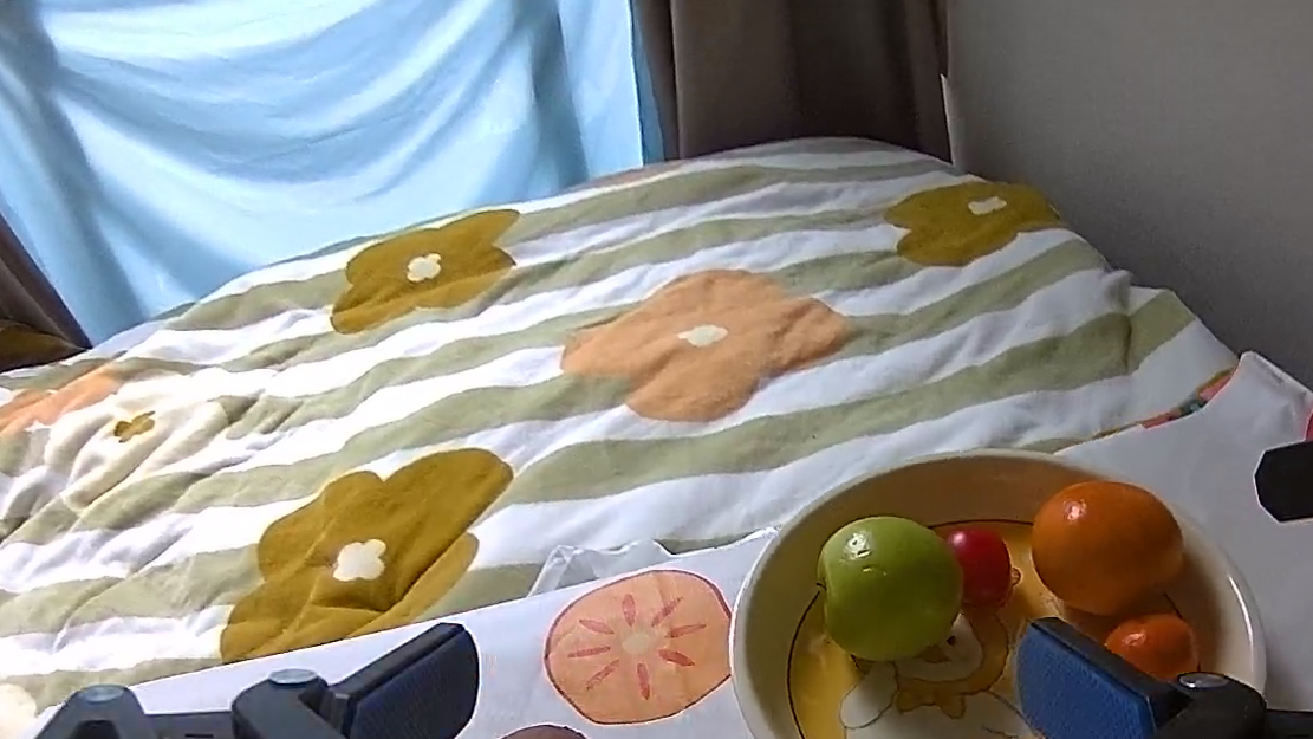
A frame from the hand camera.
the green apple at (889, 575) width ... 5.3 cm
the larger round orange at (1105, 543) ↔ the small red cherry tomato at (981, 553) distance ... 5.3 cm
